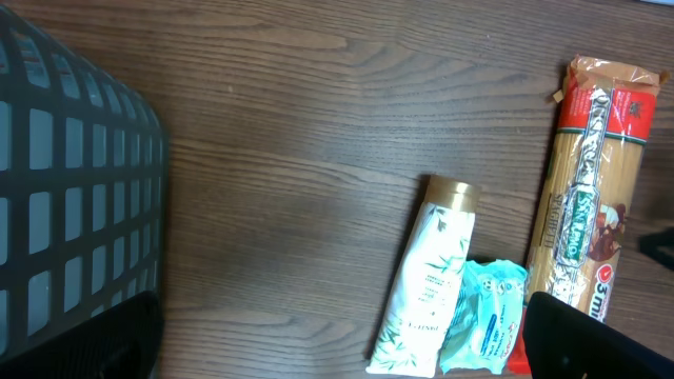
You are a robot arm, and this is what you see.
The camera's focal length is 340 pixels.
how about the spot at pixel [536, 25], is it farther than 700mm from the camera
Reply YES or NO.
Answer: NO.
depth from camera for the spot at pixel [146, 362]
In mm, please. No need to be exact. Number only.
Answer: 87
Determine whether the spot at pixel [463, 121] is located at a distance greater than 200mm from the camera. Reply YES or NO.
Answer: YES.
Depth reading at the spot at pixel [392, 182]? In mm, please. No need to be exact. Number only.
Answer: 345
How far does the camera sit from the spot at pixel [536, 263]? In mm, please. No need to be exact. Number only.
Answer: 343
If I'm looking through this camera, how far away is the spot at pixel [472, 85]? In mm, please. No need to be exact. Number only.
Answer: 342
Straight-line distance, the spot at pixel [536, 263] to the spot at pixel [463, 121]? In mm, please. No need to be exact. Number only.
Answer: 161
